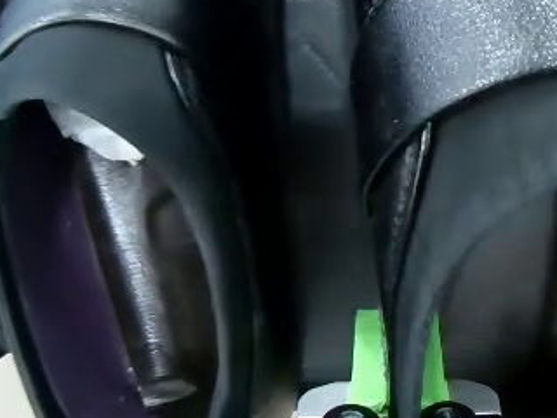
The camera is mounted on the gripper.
(1) does the black shoe at (x=552, y=68) sit further than 3.4 centimeters away from the lens
Answer in JSON.
Solution: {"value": true}
(2) Camera distance of the spot at (x=131, y=413) (cm)? Answer in JSON.
Solution: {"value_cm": 17.7}
(3) Is the spot at (x=237, y=185) nearer the camera than the spot at (x=465, y=47), or is it the reverse? Answer in JSON.
Solution: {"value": "spot at (x=465, y=47)"}
(4) I need to know: is the spot at (x=542, y=114) nearer the camera than the spot at (x=218, y=185) is? Answer in JSON.
Solution: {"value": true}
(5) Using depth, how far is the spot at (x=237, y=185) from the black shoe at (x=552, y=68) (cm)? Answer in JSON.
Solution: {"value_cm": 7.0}
(6) Give me the direct distance from the spot at (x=131, y=413) to the spot at (x=89, y=258). (Unit: cm) Answer in JSON.
Solution: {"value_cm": 4.7}
(7) I'd like the distance from the camera to the spot at (x=89, y=258). (Unit: cm) Answer in JSON.
Solution: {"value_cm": 18.5}
(8) Give the depth of the spot at (x=65, y=385) relative to the camera. (Unit: cm) Answer in JSON.
Solution: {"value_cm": 16.2}
